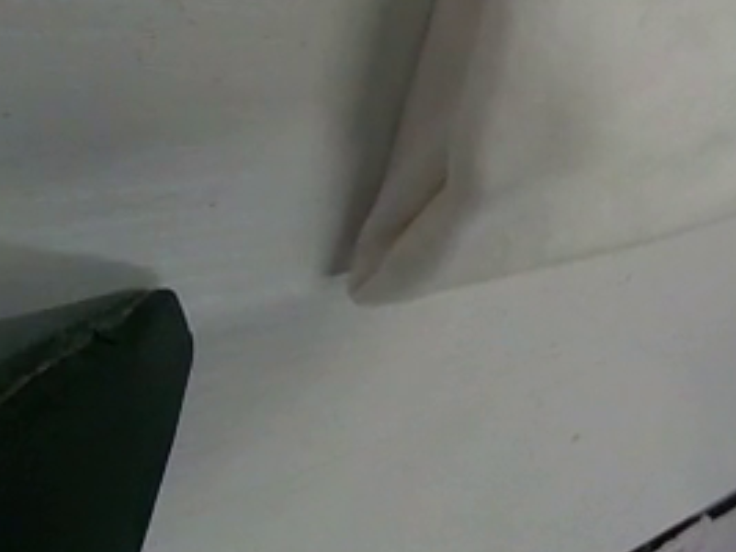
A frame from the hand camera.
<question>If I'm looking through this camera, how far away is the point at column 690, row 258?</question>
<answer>approx. 26.0 cm</answer>
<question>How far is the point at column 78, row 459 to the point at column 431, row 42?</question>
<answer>approx. 7.7 cm</answer>
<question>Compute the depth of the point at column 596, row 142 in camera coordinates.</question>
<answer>approx. 17.1 cm</answer>
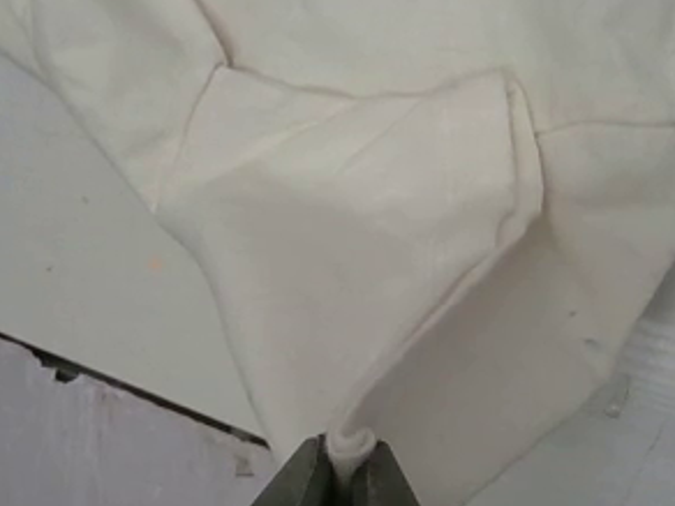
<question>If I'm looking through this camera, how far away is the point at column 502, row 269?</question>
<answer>approx. 23.1 cm</answer>
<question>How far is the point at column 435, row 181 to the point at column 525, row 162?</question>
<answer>approx. 2.4 cm</answer>
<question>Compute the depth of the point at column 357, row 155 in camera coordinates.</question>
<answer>approx. 26.3 cm</answer>
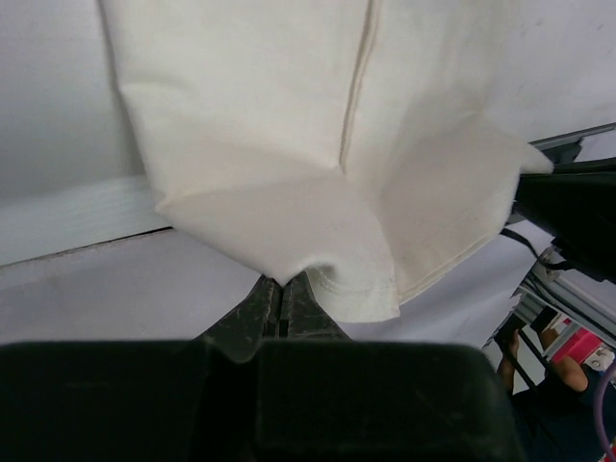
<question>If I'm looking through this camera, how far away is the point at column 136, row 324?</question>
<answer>approx. 23.4 cm</answer>
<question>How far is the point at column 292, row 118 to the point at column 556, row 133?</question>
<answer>approx. 34.7 cm</answer>
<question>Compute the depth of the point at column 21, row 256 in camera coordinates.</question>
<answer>approx. 17.0 cm</answer>
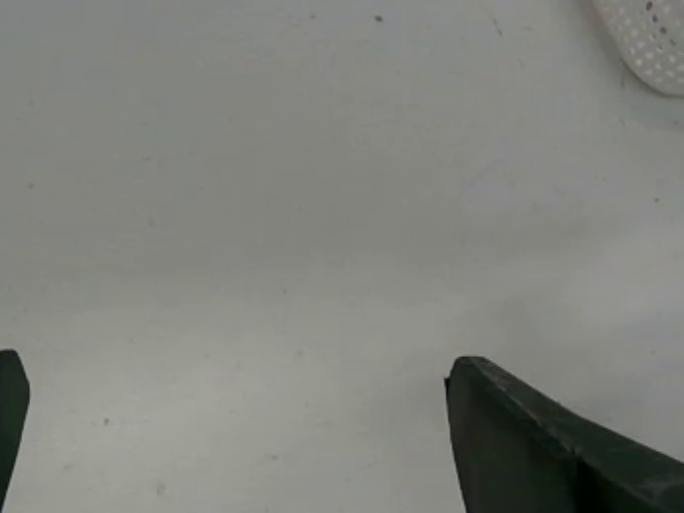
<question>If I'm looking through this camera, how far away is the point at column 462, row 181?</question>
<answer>approx. 56.6 cm</answer>
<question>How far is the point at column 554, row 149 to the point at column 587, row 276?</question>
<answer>approx. 10.3 cm</answer>
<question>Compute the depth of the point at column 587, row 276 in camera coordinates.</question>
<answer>approx. 58.6 cm</answer>
